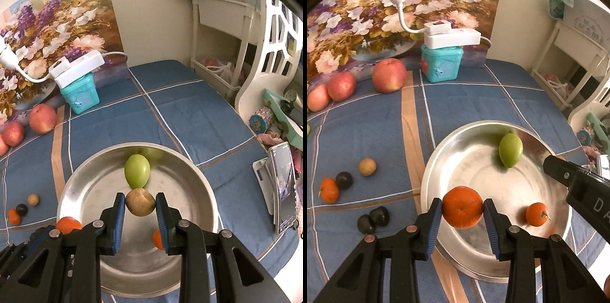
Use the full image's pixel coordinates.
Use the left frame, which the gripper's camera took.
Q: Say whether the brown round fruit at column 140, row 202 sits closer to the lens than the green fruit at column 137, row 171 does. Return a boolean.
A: true
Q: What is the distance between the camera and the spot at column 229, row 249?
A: approx. 0.051 metres
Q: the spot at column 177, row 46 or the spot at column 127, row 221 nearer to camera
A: the spot at column 127, row 221
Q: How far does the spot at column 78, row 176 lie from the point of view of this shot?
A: approx. 0.202 metres
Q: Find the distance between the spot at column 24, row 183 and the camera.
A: approx. 0.220 metres
